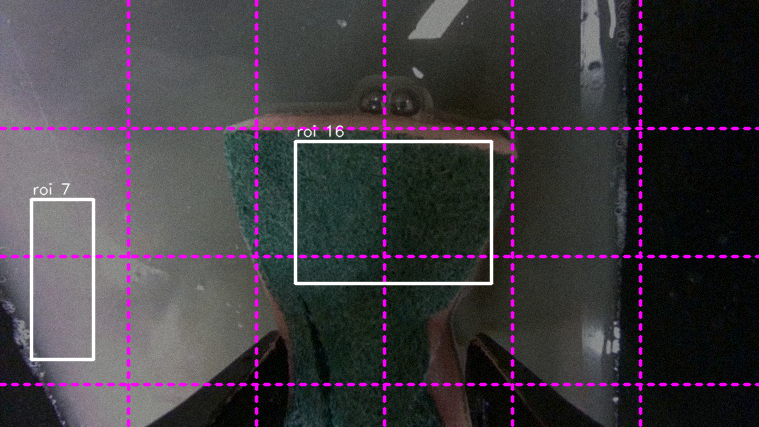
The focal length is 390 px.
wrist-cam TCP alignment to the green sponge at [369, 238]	0 centimetres to the left, then 4 centimetres up
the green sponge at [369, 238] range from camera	7 centimetres
